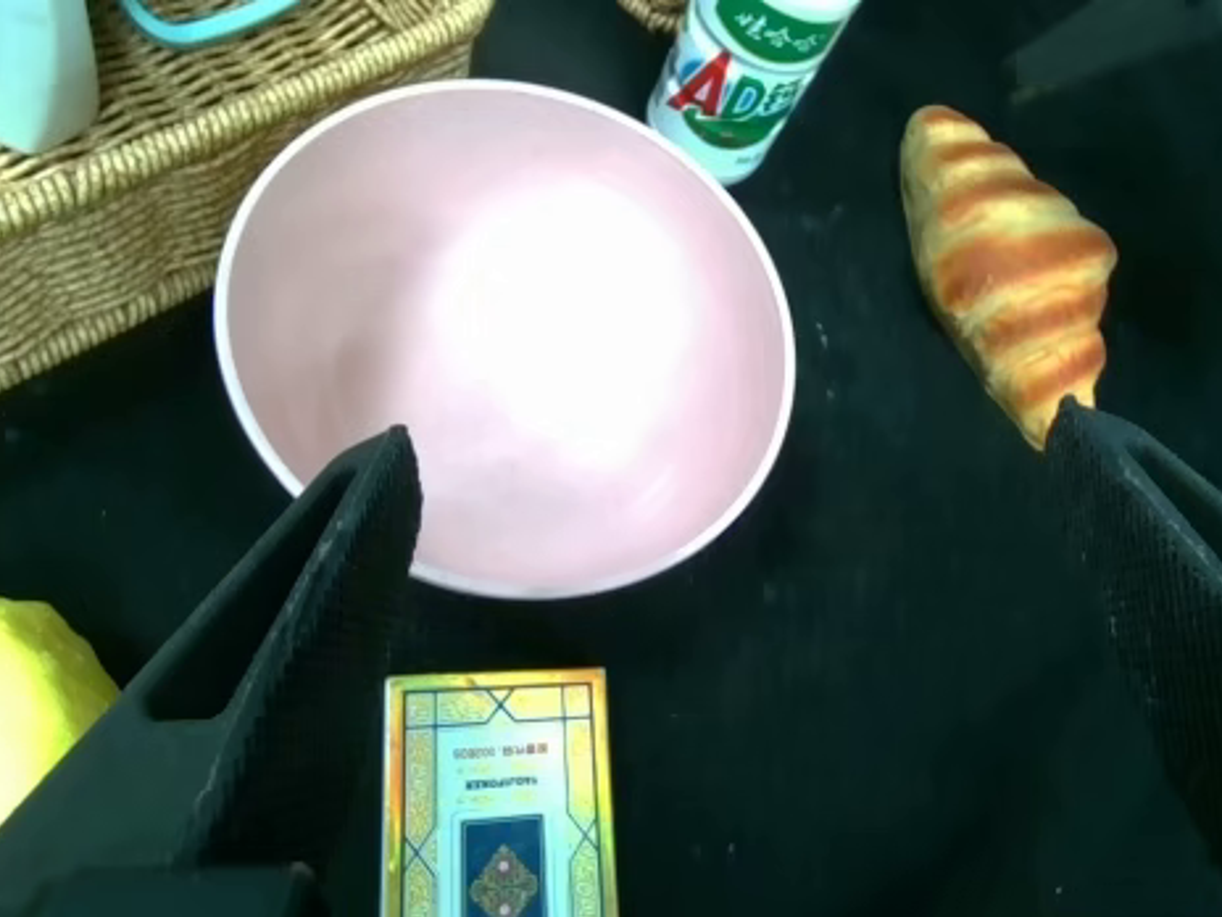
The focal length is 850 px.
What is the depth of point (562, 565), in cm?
24.1
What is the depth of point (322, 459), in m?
0.231
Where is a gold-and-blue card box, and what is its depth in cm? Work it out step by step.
Position in the image: (501, 805)
Endpoints: (384, 809), (610, 800)
Apparent size = sqrt((610 - 384)^2 + (809 - 800)^2) = 226 px
Physical size: about 5.9 cm
Depth = focal length * physical size / apparent size = 850 * 5.9 / 226 = 22.2 cm
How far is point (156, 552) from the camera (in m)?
0.236
